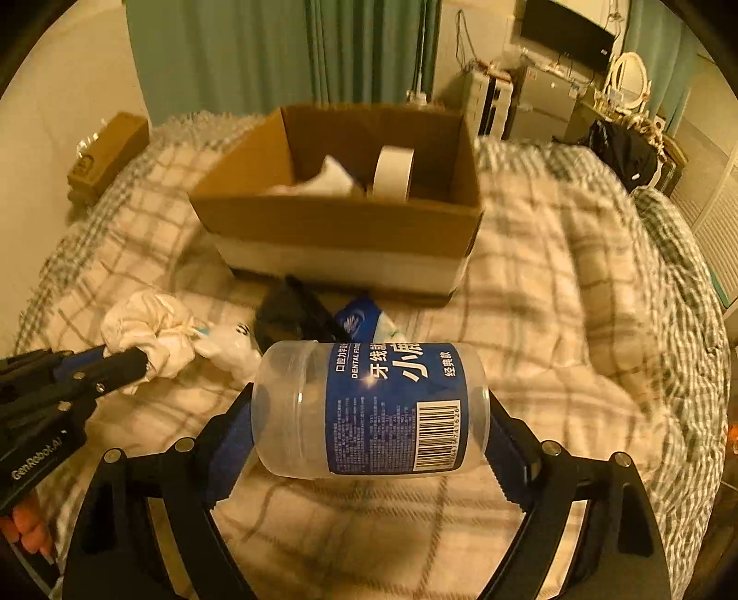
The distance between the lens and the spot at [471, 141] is 210 mm.
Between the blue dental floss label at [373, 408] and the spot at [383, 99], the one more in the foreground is the blue dental floss label at [373, 408].
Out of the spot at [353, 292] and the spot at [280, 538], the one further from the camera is the spot at [353, 292].
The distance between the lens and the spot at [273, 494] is 133 mm.
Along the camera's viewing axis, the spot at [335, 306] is 248 mm out.
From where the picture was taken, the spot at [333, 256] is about 205 mm away.
